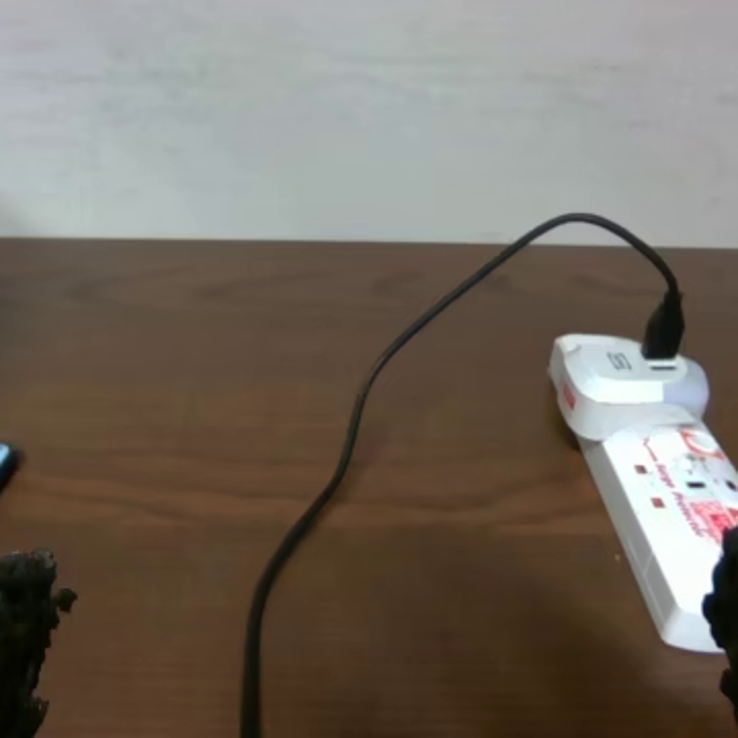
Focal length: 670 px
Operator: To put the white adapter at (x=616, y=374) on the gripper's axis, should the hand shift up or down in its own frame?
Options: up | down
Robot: down
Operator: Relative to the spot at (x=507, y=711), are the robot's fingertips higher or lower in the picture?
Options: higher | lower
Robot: higher
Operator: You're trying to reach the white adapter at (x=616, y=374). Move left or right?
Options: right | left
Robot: right
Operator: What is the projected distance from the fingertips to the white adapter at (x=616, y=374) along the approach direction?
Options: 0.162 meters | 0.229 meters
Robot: 0.229 meters
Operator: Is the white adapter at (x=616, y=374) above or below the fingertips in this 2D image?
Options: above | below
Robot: above
